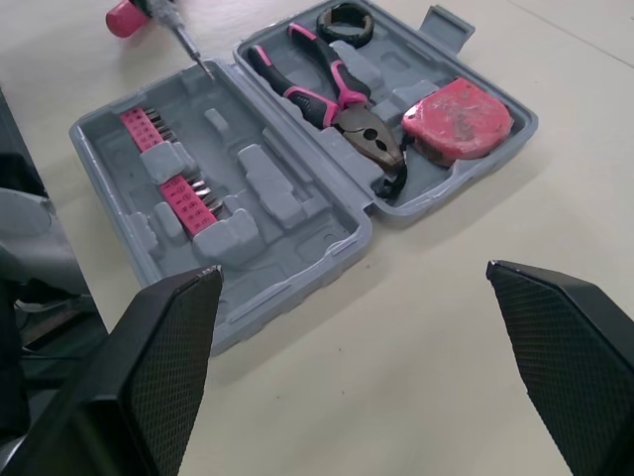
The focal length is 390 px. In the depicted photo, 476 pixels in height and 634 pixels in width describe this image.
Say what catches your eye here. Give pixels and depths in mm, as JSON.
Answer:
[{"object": "pliers", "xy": [369, 134], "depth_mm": 250}, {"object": "red tape measure", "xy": [456, 118], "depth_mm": 240}]

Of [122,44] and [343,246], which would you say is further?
[122,44]

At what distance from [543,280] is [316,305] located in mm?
145

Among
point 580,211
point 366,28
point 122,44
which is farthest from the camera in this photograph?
point 122,44

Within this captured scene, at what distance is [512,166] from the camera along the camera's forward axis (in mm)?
249

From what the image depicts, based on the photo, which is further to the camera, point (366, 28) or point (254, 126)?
point (366, 28)

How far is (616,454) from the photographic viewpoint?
0.200ft

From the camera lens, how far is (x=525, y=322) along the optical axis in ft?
0.280

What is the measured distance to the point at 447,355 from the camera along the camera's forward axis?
0.194 m

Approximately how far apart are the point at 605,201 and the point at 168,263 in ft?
0.845

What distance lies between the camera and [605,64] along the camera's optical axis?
0.294 metres

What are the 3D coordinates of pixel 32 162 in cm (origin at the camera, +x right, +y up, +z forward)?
(-21.8, 6.1, 29.3)

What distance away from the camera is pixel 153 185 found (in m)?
0.249

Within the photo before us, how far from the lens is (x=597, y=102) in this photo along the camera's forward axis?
0.274m

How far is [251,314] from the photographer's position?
0.623 ft

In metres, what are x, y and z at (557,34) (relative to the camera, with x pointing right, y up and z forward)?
(0.196, 0.172, 0.318)

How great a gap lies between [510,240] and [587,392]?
6.73 inches

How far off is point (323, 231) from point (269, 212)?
1.28 inches
